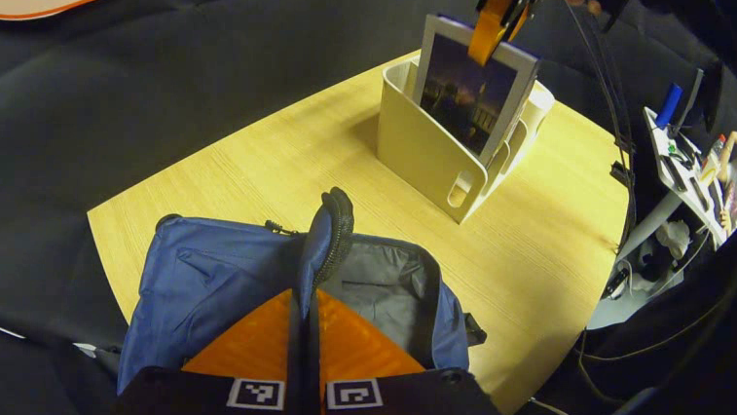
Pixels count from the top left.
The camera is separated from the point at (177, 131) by 481 mm.
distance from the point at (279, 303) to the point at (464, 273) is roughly 438 mm
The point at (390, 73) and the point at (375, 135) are 192 mm apart.
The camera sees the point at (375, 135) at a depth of 672 mm.
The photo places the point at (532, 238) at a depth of 566 mm.
